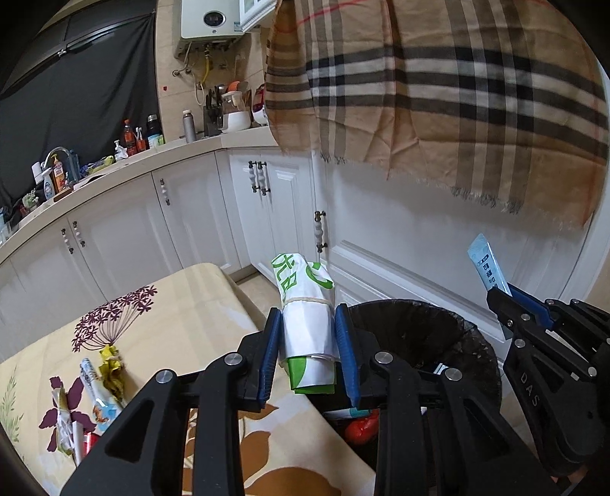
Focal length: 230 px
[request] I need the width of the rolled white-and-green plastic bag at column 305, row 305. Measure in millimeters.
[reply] Probably around 25 mm.
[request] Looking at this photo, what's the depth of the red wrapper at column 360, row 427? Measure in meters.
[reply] Its depth is about 0.255 m.
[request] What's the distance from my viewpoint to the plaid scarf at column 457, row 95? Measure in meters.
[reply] The depth is 0.193 m.
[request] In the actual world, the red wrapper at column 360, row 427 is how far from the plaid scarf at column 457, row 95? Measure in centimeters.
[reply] Estimated: 45.5 cm.
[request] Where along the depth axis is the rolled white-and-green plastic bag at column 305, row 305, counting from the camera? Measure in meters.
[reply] It's roughly 0.116 m from the lens.
